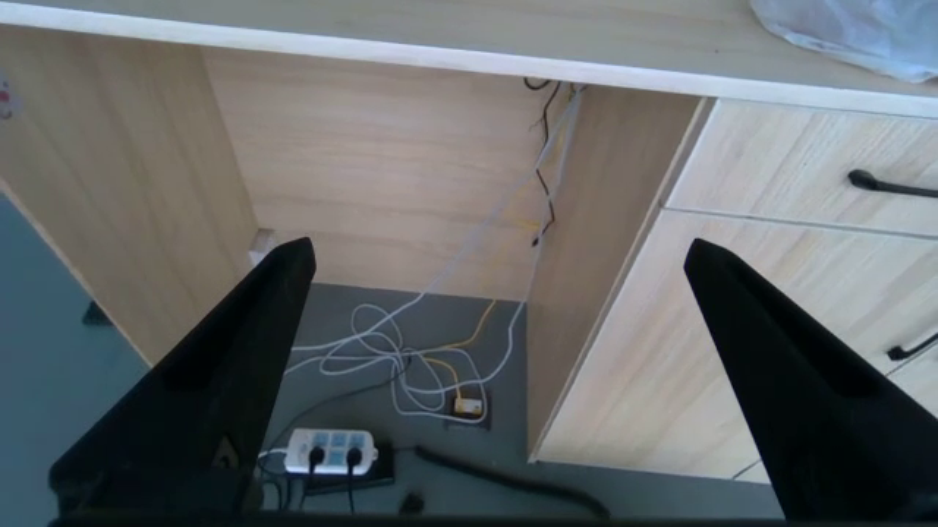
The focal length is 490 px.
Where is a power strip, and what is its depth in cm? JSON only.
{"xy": [337, 441], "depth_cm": 105.9}
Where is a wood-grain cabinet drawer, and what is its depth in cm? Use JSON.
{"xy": [650, 416], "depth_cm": 89.0}
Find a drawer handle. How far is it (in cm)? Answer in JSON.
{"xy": [861, 177], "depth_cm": 47.3}
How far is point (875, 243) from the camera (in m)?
0.55
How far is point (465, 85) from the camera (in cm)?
91.2
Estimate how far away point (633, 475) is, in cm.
111.6
